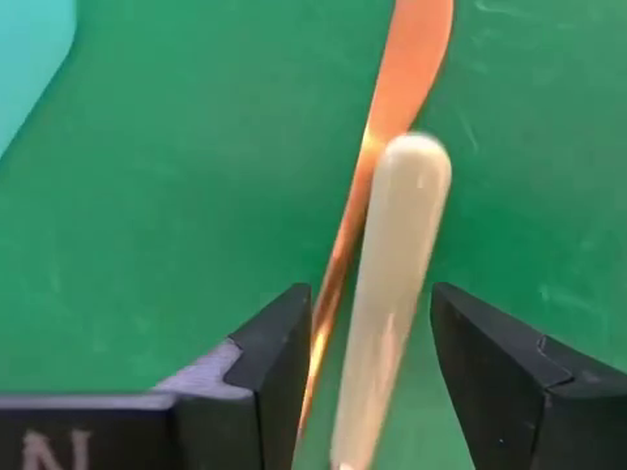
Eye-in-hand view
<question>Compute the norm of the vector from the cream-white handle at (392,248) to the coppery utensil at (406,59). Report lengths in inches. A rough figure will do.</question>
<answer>The estimated distance from the coppery utensil at (406,59) to the cream-white handle at (392,248) is 2 inches.</answer>
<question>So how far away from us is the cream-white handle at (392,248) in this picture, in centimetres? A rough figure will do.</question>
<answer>In this image, the depth of the cream-white handle at (392,248) is roughly 11 centimetres.</answer>
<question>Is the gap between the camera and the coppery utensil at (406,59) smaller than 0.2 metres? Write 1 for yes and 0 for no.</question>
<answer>1</answer>
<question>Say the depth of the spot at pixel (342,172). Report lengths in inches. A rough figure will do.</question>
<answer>Seen from the camera, the spot at pixel (342,172) lies at a depth of 5 inches.</answer>
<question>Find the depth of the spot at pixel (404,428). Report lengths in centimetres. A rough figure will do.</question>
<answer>The spot at pixel (404,428) appears at a camera distance of 13 centimetres.</answer>
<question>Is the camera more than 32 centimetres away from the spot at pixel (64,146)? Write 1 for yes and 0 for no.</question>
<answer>0</answer>
